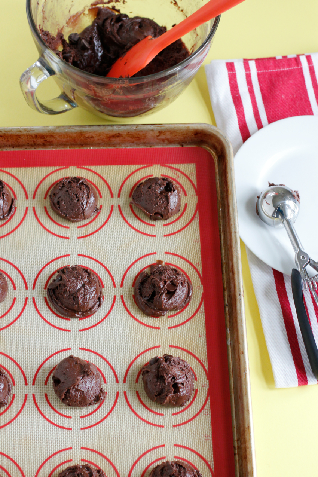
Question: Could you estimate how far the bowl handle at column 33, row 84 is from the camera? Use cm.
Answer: 61.0 cm or so.

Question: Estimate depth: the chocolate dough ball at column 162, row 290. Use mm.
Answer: Roughly 646 mm.

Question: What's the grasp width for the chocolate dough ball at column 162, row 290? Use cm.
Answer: Maybe 5.3 cm.

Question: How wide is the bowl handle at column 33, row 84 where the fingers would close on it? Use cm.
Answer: I'd say 5.5 cm.

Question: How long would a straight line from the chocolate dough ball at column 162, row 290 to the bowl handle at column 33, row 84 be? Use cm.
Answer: Roughly 24.8 cm in a straight line.

